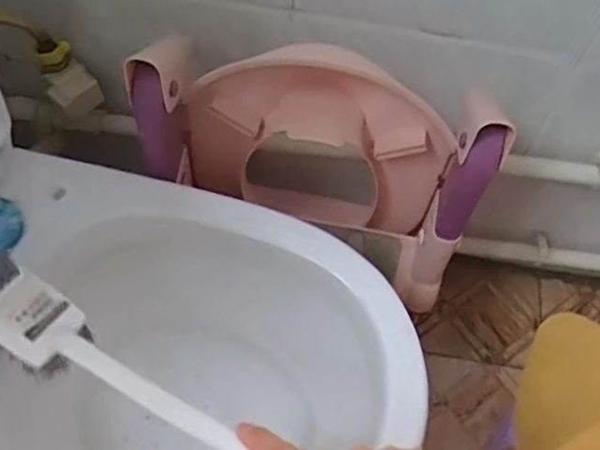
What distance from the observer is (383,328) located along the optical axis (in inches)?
21.27

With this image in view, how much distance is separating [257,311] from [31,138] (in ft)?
1.209

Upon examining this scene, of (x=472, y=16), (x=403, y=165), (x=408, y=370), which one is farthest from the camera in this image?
(x=403, y=165)

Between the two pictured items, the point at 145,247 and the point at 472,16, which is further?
the point at 145,247

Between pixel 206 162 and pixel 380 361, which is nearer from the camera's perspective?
pixel 380 361

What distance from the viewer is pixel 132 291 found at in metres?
0.663

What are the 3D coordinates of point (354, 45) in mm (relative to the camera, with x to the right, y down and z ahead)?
(56, -184, 633)

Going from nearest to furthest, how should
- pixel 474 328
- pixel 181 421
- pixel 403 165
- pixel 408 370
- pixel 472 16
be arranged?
1. pixel 181 421
2. pixel 408 370
3. pixel 472 16
4. pixel 403 165
5. pixel 474 328

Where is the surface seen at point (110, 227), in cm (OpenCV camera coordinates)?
(-19.7, 0.2, 64.9)

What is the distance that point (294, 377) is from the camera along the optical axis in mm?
653

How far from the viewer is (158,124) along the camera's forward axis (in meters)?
0.555

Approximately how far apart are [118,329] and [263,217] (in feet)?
0.666

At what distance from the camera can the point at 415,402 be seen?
0.515 metres

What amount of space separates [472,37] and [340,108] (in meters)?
0.147

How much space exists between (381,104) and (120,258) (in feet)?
1.031

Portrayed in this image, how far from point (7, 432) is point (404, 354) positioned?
334mm

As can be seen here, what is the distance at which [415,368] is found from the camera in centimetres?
52.9

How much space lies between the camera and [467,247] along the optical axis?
864 millimetres

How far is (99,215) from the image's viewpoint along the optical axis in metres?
0.645

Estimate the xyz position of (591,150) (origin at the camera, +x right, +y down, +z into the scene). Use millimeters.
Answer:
(336, -87, 709)

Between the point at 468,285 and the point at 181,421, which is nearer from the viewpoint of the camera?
the point at 181,421

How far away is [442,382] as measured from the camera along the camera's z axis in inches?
35.05

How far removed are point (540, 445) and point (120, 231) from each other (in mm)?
475
